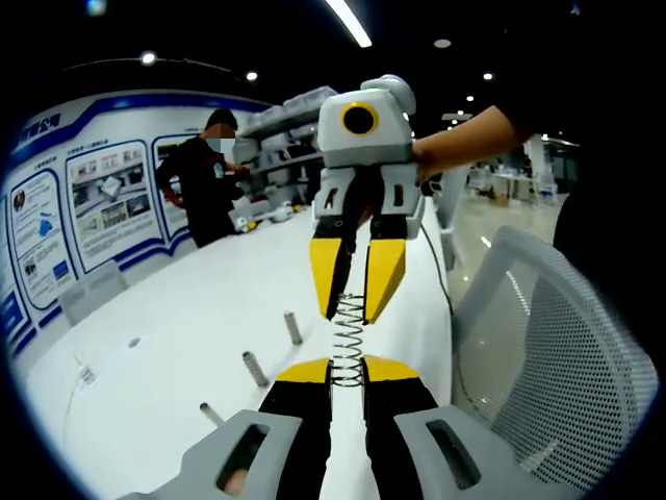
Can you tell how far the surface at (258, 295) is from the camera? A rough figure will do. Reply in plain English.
The distance between the lens and the surface at (258, 295) is 479 mm.
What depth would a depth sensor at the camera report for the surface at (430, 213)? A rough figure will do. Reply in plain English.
Seen from the camera, the surface at (430, 213) lies at a depth of 991 mm.
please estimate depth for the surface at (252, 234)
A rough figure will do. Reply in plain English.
The distance between the lens and the surface at (252, 234) is 1128 mm.
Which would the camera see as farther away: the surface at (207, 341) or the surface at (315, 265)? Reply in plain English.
Of the surface at (207, 341) and the surface at (315, 265), the one with the larger depth is the surface at (207, 341).
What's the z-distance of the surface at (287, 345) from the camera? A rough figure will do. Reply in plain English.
From the lens, the surface at (287, 345) is about 313 mm away.
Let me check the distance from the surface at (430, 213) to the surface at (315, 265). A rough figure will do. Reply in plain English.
From the surface at (430, 213) to the surface at (315, 265) it is 998 mm.
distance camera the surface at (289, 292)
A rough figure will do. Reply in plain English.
The camera sees the surface at (289, 292) at a depth of 475 mm.
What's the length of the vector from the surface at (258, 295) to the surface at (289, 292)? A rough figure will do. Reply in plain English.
As the crow flies, the surface at (258, 295) to the surface at (289, 292) is 77 mm.
